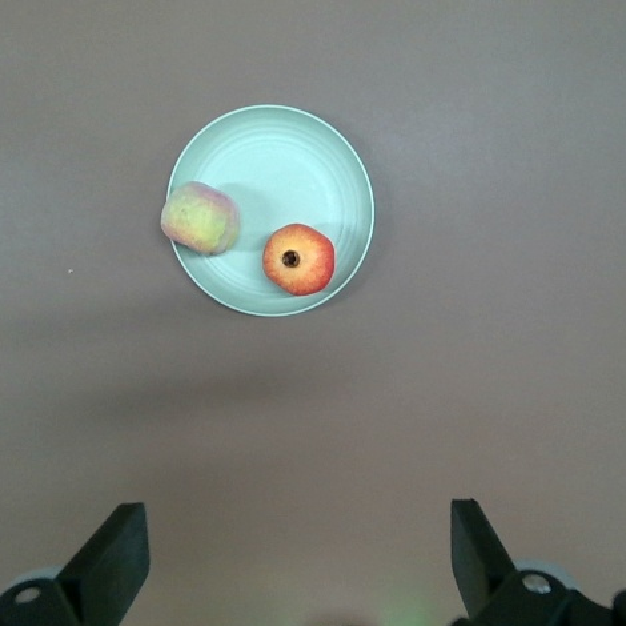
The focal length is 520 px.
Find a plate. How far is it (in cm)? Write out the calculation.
Pixel: (287, 167)
Edges: (271, 105), (271, 316)
Span in the image = 316 − 105 = 211 px
Actual span ≈ 22.3 cm
Depth = focal length × actual span / span in the image = 520 × 22.3 / 211 = 55.0 cm
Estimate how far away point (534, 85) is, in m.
0.554
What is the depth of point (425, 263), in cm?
59.0
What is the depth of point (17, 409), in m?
0.615
